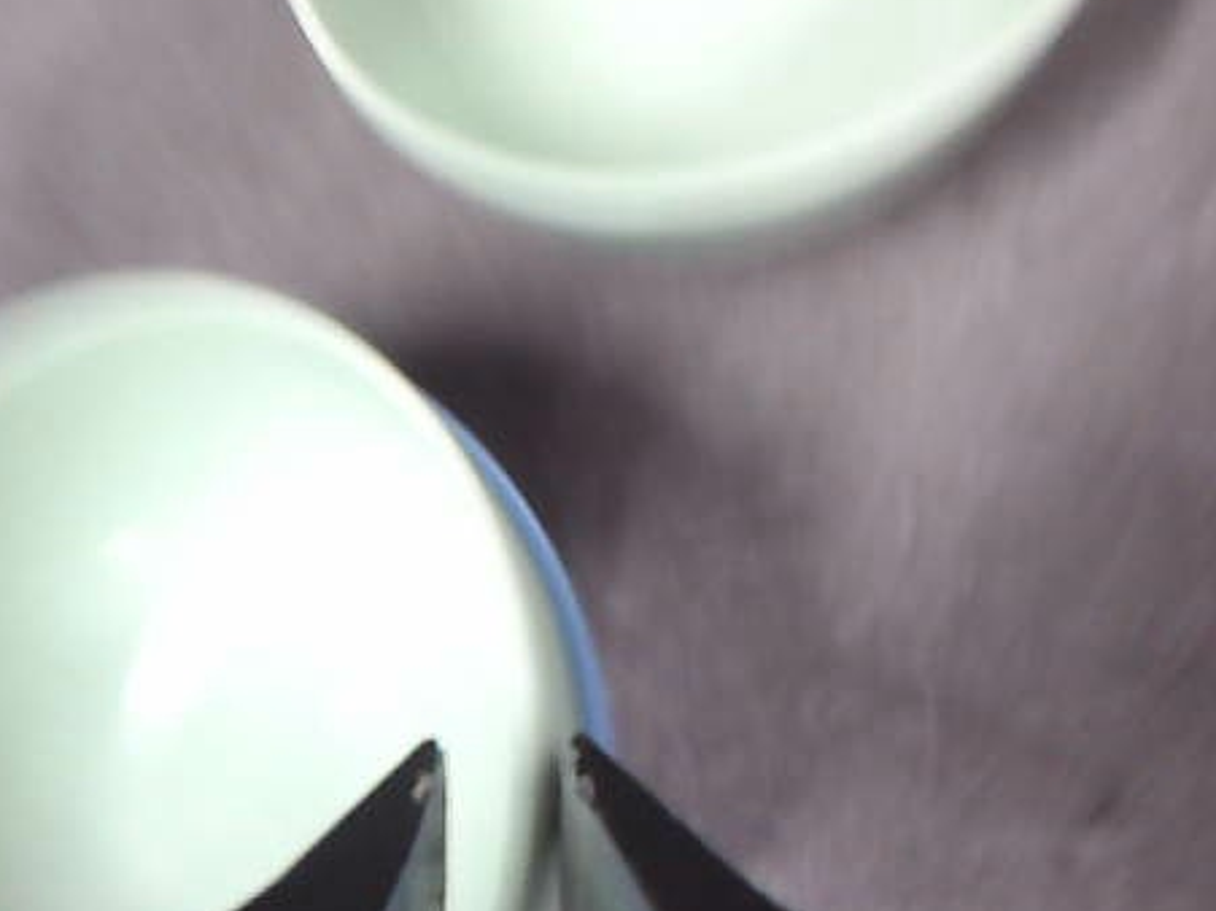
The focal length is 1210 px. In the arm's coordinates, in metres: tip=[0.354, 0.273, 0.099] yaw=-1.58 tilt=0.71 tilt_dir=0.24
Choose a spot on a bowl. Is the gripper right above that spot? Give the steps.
Bowl: pixel (621, 66)
Where the gripper would land: (526, 783)
Gap right in the image ≈ 0.009 m
Gap up in the image ≈ 0.143 m
Image right, in the arm's axes = (cos(yaw), sin(yaw)) = (cos(-1.58), sin(-1.58)) = (-0.009, -1.000)
Image up, in the arm's axes = (-sin(yaw), cos(yaw)) = (1.000, -0.009)
Move = gap right × image right + gap up × image up = 0.009 × (-0.009, -1.000) + 0.143 × (1.000, -0.009) = (0.143, -0.010) m
New position = tip + move = (0.354, 0.273) + (0.143, -0.010) = (0.497, 0.263) m
Distance to move = √(0.143² + (-0.010)²) = 0.143 m
Lined up (within 0.02 m)? 0.143 ≥ 0.02, so no
